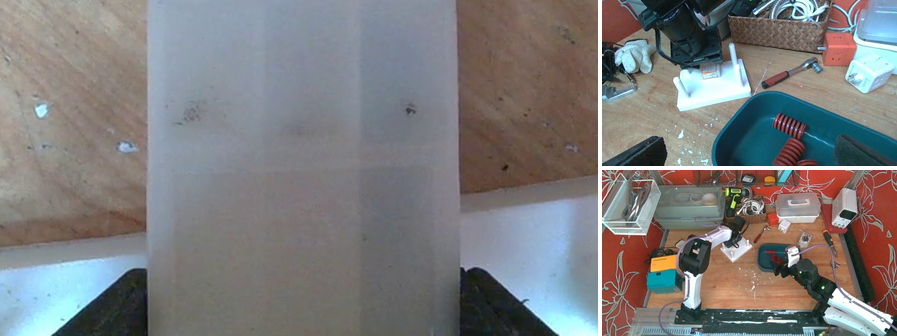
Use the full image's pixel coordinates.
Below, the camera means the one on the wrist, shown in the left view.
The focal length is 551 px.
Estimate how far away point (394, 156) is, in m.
0.083
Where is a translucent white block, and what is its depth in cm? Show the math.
Location: (303, 182)
Opposite edges: (148, 209), (459, 209)
Apparent size = 459 - 148 = 311 px
Actual size ≈ 4.6 cm
Depth = focal length · actual size / apparent size = 551 · 4.6 / 311 = 8.1 cm
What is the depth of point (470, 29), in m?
0.121
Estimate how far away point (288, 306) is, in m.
0.080
